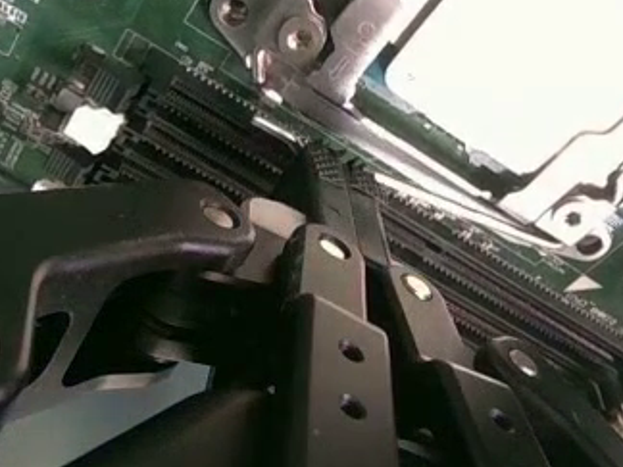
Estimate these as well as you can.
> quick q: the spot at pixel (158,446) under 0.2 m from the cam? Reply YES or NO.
YES
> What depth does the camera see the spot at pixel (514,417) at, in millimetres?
about 97 mm
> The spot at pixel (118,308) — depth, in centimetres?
about 10.6 cm
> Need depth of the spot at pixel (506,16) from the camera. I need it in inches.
about 5.4 in
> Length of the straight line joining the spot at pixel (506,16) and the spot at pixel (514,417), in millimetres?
about 74 mm
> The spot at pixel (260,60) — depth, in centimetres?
about 14.6 cm
